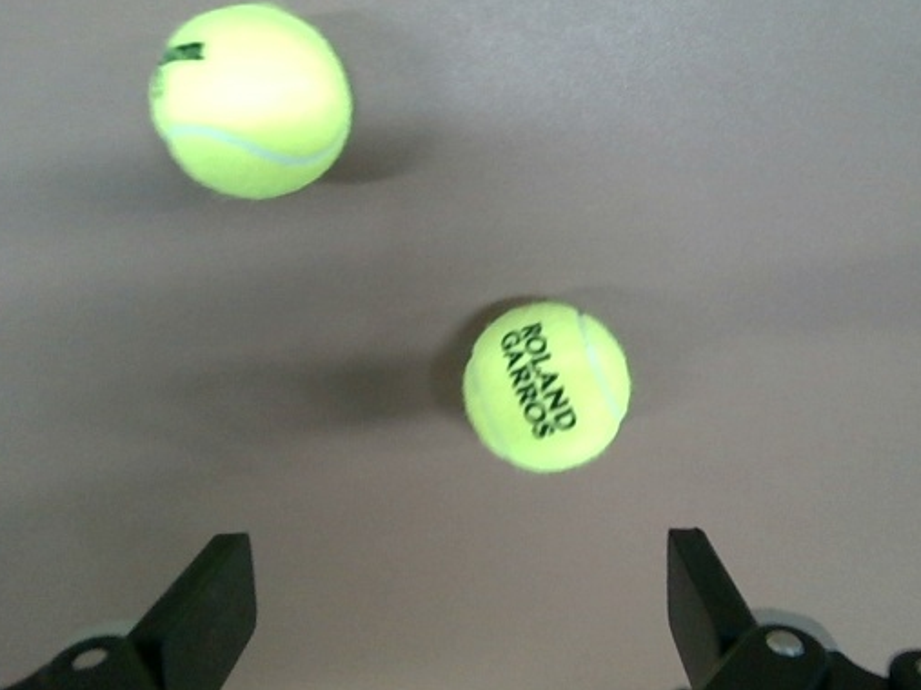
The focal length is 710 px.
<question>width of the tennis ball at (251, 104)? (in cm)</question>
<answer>6.5</answer>
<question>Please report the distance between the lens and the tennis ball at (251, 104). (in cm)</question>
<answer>23.0</answer>
